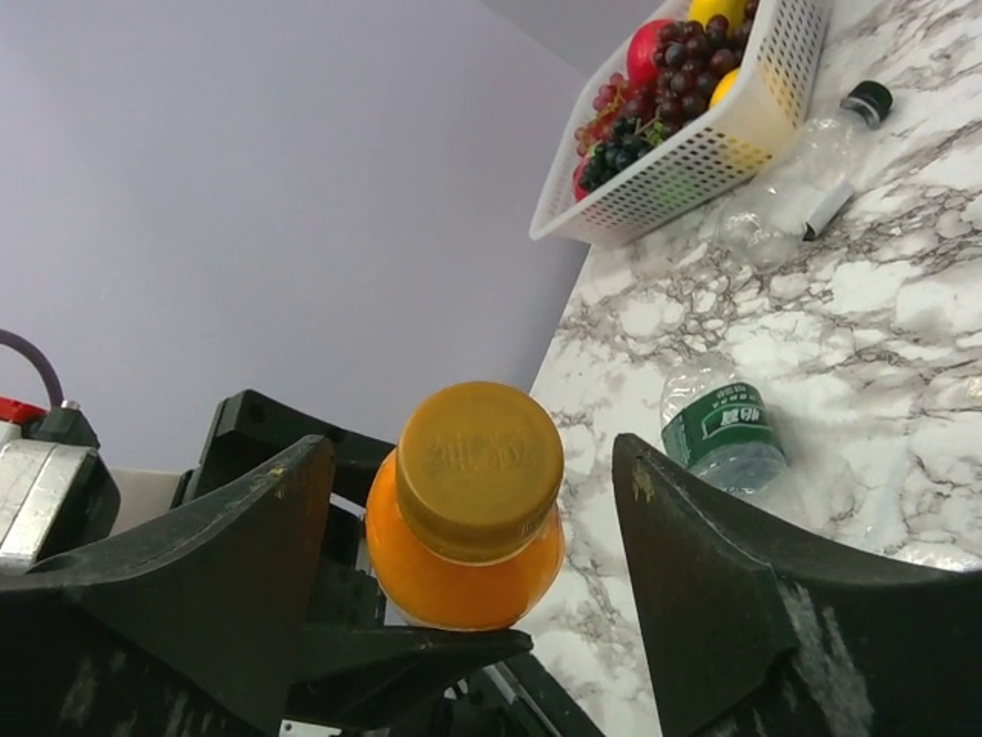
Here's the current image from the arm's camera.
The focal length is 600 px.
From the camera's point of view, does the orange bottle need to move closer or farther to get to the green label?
farther
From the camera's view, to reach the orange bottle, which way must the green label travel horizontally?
left
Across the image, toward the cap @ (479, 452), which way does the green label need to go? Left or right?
left
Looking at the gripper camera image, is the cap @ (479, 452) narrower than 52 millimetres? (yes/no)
yes
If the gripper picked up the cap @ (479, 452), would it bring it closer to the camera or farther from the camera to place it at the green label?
farther
